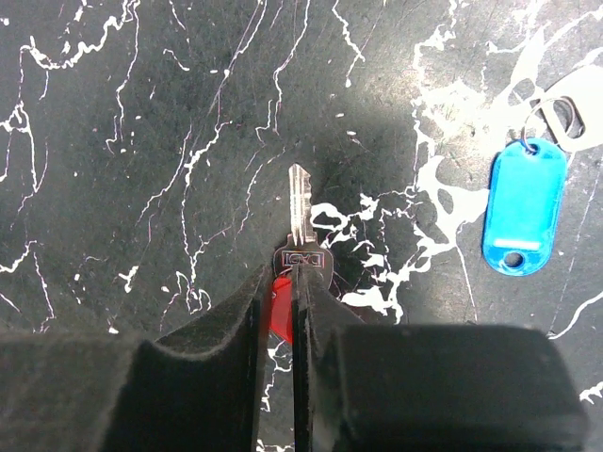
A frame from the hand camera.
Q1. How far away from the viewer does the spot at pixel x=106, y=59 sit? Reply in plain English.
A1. Close to 6.1in.

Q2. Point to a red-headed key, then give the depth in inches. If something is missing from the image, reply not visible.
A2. x=300, y=252, 6.0in

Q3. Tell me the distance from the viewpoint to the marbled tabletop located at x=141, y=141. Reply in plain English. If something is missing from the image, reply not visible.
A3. Around 6.3in.

